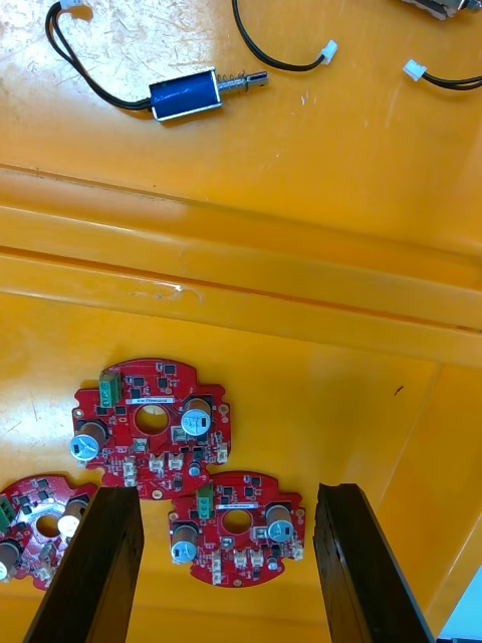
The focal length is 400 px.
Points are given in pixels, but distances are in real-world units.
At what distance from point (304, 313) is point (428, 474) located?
0.493ft

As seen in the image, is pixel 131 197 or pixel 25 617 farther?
pixel 25 617

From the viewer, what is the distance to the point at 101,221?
137 millimetres

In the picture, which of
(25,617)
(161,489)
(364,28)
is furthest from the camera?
(25,617)

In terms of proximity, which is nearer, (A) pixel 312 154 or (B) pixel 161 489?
(A) pixel 312 154

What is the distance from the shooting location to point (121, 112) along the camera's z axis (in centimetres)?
17.9

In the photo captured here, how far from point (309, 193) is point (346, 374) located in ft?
0.346

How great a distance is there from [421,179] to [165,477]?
0.712 feet

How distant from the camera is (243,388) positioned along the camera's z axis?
232 mm

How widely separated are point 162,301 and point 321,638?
1.048 ft

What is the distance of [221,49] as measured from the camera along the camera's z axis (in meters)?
0.171

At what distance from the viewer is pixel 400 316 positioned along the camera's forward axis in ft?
0.491

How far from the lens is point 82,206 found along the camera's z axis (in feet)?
0.514

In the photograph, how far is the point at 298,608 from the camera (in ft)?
1.000

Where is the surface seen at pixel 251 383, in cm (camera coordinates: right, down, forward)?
(1.2, 4.2, 23.1)

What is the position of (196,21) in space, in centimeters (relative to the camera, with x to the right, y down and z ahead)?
(-1.5, -12.5, 16.7)

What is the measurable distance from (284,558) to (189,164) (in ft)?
0.847

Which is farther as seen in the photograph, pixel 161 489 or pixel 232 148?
pixel 161 489

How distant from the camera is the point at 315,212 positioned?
0.198 m

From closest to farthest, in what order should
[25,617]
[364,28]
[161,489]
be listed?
[364,28]
[161,489]
[25,617]

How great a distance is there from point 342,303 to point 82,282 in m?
0.095

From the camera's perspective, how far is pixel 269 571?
0.272m

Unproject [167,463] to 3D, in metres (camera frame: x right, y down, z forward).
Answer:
(-0.038, 0.090, 0.233)
